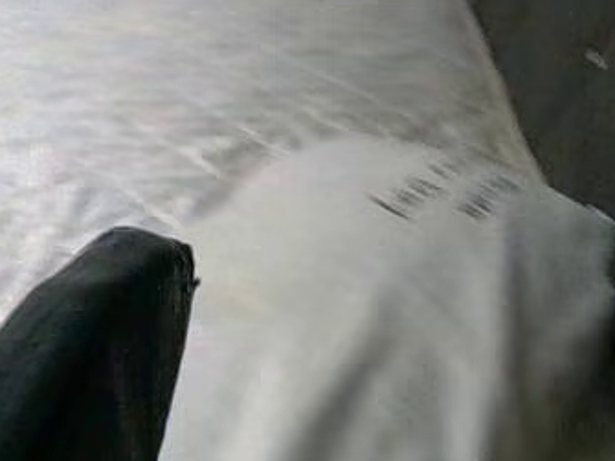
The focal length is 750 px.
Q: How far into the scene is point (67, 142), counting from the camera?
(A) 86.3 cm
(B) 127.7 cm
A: A
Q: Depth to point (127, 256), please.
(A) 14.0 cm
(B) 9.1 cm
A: B
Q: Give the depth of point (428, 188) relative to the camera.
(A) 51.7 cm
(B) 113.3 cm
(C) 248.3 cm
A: A
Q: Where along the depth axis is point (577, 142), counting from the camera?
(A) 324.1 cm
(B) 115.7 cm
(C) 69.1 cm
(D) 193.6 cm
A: C
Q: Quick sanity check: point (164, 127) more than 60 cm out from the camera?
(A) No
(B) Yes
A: B
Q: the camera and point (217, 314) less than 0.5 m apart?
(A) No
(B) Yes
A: B
